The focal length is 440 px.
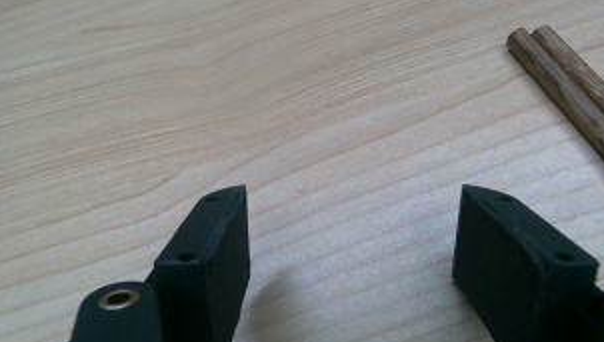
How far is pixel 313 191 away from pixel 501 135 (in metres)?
0.06

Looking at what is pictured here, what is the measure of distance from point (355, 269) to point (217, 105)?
78 millimetres

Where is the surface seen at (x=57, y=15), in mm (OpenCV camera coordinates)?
(-114, -72, 207)

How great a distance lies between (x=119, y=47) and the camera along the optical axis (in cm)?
18.4

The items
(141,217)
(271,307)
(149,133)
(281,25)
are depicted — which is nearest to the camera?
(271,307)

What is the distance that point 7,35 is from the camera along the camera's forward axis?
20.4 cm

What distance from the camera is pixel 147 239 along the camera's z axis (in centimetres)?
12.7

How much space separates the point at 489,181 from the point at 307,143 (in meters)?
0.06

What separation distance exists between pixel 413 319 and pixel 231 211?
0.05m

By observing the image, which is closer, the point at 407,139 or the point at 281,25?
the point at 407,139

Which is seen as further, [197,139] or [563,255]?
[197,139]

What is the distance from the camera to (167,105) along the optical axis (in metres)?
0.16

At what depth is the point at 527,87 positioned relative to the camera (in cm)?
13.7

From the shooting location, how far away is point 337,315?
0.10 m

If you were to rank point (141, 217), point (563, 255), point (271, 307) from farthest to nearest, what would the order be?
point (141, 217) → point (271, 307) → point (563, 255)

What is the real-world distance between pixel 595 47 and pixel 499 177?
0.206ft

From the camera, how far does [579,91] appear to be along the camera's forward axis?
4.94 inches

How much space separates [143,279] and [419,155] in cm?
8.7

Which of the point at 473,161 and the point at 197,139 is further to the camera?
the point at 197,139

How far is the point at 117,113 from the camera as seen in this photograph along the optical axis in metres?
0.16

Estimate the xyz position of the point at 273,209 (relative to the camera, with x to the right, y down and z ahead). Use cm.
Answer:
(-0.8, 1.1, 12.6)

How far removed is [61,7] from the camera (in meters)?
0.21

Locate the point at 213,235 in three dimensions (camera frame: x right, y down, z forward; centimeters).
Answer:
(-1.6, 1.2, 7.8)
